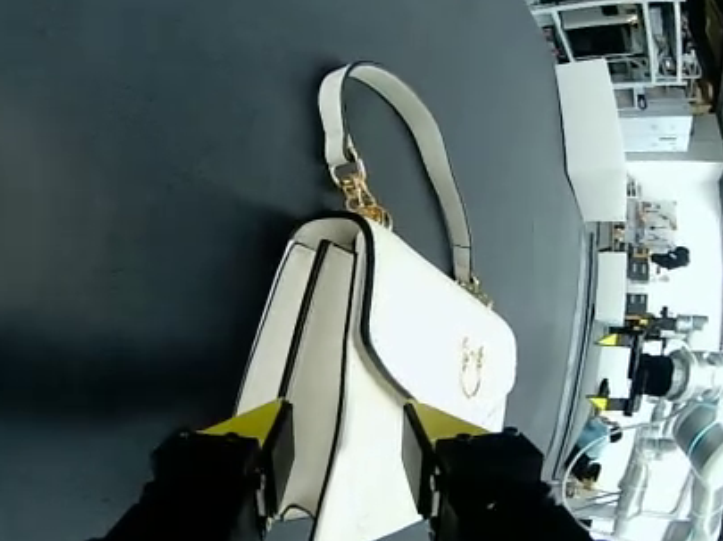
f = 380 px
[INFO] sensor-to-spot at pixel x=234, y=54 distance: 146 millimeters
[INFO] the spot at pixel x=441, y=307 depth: 171 millimeters
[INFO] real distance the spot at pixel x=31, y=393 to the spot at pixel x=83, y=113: 101 millimeters
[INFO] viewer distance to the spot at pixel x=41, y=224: 92 millimeters
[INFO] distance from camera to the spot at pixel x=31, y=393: 88 millimeters
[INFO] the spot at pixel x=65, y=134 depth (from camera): 95 millimeters
